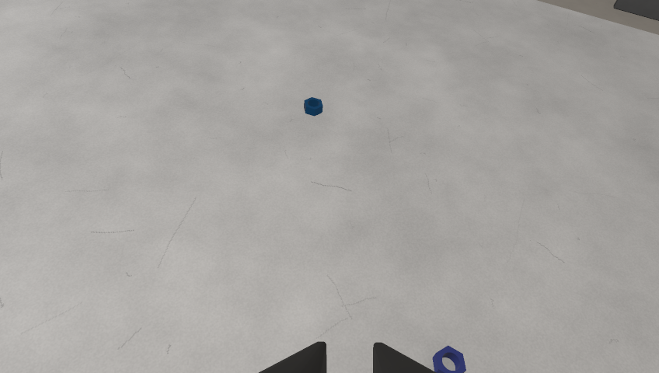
[request] Looking at this photo, what's the depth of the nut near <451, 355>? Report lengths in cm. A rough figure will do. Tell me briefly.
[reply] The estimated depth of the nut near <451, 355> from the camera is 15 cm.
[request] Looking at this photo, what's the depth of pixel <465, 315>? Report lengths in cm. A rough figure will do. Tell me briefly.
[reply] The estimated depth of pixel <465, 315> from the camera is 16 cm.
[request] Looking at this photo, what's the depth of pixel <319, 352>? Report lengths in cm. A rough figure will do. Tell me briefly.
[reply] The estimated depth of pixel <319, 352> from the camera is 12 cm.
[request] Looking at this photo, what's the depth of pixel <326, 41>? Report lengths in cm. A rough figure will do. Tell me briefly.
[reply] The estimated depth of pixel <326, 41> from the camera is 29 cm.
[request] Looking at this photo, what's the depth of pixel <158, 220>? Report lengths in cm. A rough figure will do. Tell me briefly.
[reply] The estimated depth of pixel <158, 220> from the camera is 18 cm.
[request] Looking at this photo, what's the depth of pixel <52, 288>? Report lengths in cm. A rough figure will do. Tell me briefly.
[reply] The estimated depth of pixel <52, 288> from the camera is 15 cm.
